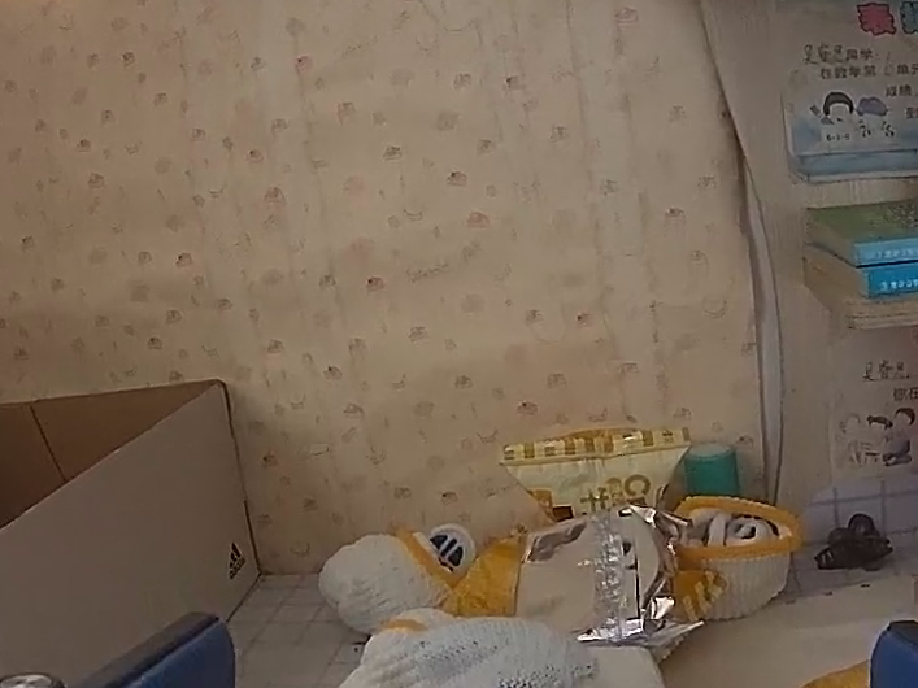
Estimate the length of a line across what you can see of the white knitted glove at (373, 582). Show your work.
Real size ≈ 5.6 cm
Edge pixels: (327, 601), (437, 556)
Size in pixels = √((437 − 327)² + (601 − 556)²) = 119 px
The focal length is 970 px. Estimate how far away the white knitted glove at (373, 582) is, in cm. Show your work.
Depth = focal length × real size ÷ size in pixels = 970 × 5.6 ÷ 119 = 45.6 cm
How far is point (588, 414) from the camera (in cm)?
50.1
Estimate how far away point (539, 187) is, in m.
0.469
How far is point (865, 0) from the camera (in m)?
0.412
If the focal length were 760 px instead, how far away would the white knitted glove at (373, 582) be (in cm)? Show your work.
Depth = focal length × real size ÷ size in pixels = 760 × 5.6 ÷ 119 = 35.8 cm
